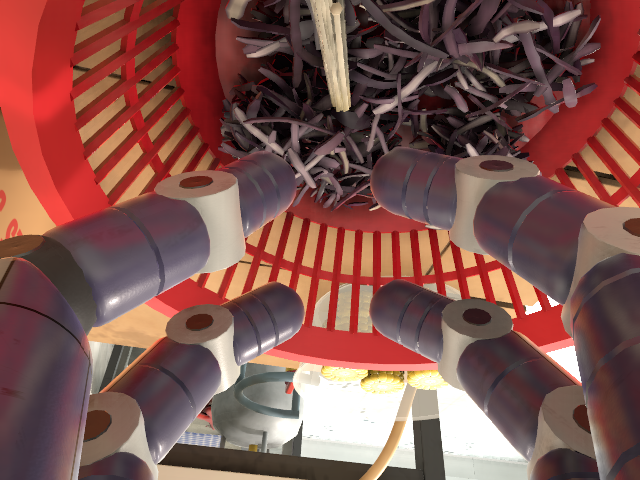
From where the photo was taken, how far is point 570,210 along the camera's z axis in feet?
0.403

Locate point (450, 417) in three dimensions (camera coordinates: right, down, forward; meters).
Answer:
(0.708, 0.963, 2.633)

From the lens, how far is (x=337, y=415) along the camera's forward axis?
2698mm

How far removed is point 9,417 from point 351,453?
129.21 inches

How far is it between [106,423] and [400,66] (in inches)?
7.49

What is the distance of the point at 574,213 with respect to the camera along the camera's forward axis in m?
0.121

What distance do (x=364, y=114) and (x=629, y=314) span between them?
18.8cm

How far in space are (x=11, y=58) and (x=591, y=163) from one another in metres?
0.304

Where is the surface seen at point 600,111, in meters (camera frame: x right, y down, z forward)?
(0.145, -0.066, 0.250)

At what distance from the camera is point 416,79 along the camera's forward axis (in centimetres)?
22.8

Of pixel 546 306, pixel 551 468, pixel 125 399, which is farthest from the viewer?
pixel 546 306

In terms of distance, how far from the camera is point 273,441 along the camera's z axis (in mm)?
1497

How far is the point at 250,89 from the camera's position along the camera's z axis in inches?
9.92

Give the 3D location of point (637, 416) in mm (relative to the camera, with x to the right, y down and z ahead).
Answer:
(45, 25, 69)

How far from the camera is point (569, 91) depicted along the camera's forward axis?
23.1cm

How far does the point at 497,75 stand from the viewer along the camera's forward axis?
23.2 centimetres

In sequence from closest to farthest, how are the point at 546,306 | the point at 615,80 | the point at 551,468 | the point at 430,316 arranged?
1. the point at 551,468
2. the point at 430,316
3. the point at 615,80
4. the point at 546,306

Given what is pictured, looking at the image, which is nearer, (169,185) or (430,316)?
(169,185)

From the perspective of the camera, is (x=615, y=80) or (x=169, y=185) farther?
(x=615, y=80)

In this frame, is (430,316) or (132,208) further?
(430,316)

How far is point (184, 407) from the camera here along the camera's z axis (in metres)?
0.160

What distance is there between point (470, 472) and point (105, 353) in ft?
8.113

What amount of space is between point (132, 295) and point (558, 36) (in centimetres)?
20.7
